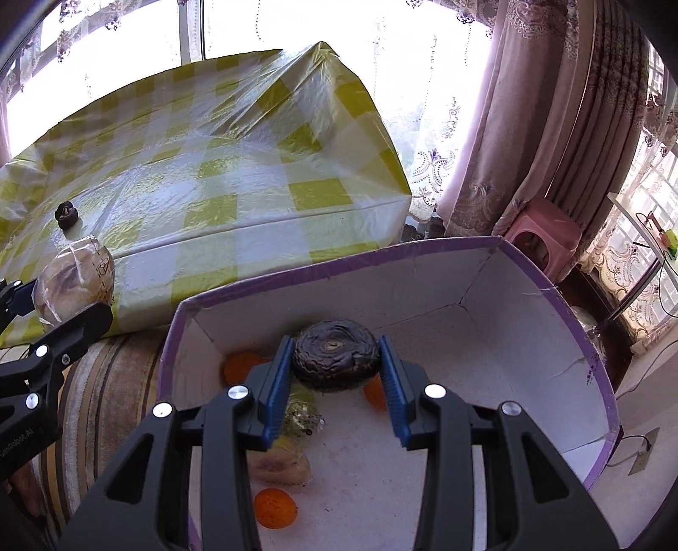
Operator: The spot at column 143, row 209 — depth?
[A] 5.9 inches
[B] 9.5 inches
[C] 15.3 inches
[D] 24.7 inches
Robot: B
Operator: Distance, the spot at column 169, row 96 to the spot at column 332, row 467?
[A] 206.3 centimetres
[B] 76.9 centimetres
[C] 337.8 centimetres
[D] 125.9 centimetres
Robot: B
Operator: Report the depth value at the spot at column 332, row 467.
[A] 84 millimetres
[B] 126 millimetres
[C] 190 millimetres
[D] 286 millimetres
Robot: C
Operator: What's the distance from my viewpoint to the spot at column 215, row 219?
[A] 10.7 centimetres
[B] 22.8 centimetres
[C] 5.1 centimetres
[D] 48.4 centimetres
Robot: B
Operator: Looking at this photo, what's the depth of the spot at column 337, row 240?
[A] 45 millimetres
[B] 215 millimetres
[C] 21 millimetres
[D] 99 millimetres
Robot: B
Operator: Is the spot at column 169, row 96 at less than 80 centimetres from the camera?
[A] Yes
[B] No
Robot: A
